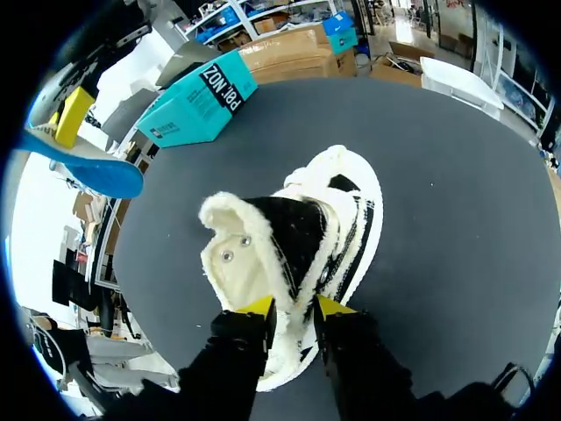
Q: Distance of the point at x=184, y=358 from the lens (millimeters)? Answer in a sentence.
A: From the lens, the point at x=184, y=358 is about 198mm away.
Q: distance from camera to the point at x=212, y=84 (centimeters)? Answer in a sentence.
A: The point at x=212, y=84 has a depth from the camera of 28.8cm.
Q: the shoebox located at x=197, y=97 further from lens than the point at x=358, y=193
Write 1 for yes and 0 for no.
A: 1
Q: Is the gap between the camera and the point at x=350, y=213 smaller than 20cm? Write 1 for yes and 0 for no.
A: 1
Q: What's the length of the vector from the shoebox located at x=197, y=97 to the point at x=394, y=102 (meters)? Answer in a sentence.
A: distance from the shoebox located at x=197, y=97 to the point at x=394, y=102 is roughly 0.387m
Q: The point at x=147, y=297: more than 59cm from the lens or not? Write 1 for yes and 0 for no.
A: 0
